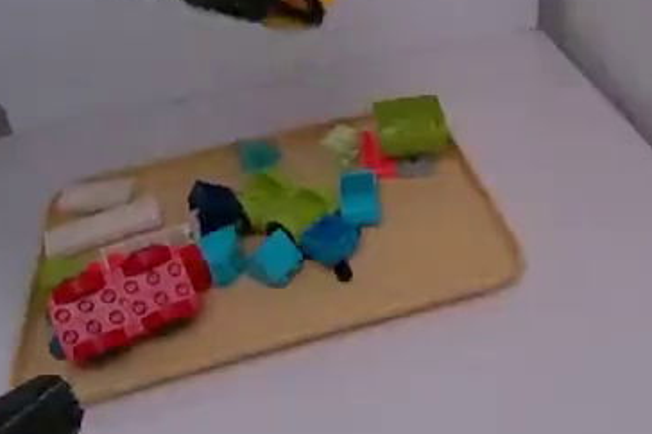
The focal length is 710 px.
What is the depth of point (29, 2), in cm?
71.4
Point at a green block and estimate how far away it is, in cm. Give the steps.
Position in the image: (412, 122)
Endpoints: (378, 130), (444, 122)
Size in pixels = √((444 - 378)² + (130 - 122)²) = 66 px
Physical size ≈ 6.1 cm
Distance = focal length · physical size / size in pixels = 710 · 6.1 / 66 = 65.6 cm
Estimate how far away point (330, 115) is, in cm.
75.2
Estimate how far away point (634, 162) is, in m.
0.642
